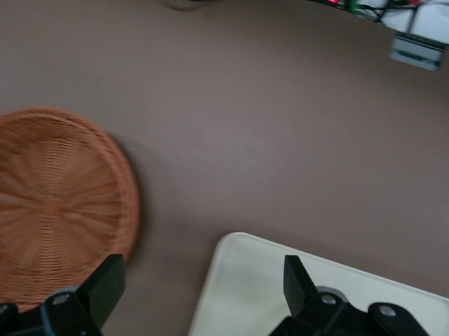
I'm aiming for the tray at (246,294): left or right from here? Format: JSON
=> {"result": "right"}
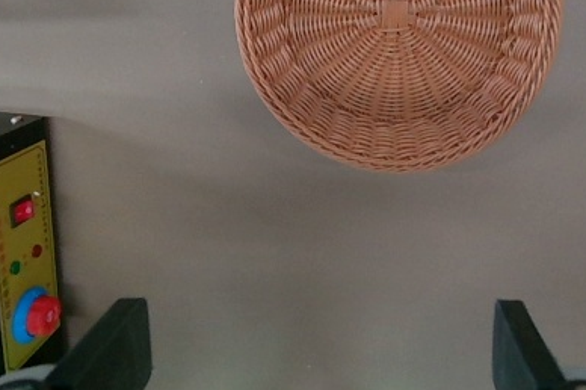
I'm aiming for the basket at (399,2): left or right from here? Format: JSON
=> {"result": "right"}
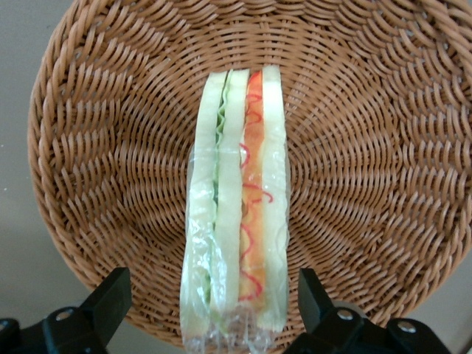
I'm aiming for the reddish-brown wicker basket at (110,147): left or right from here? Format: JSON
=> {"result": "left"}
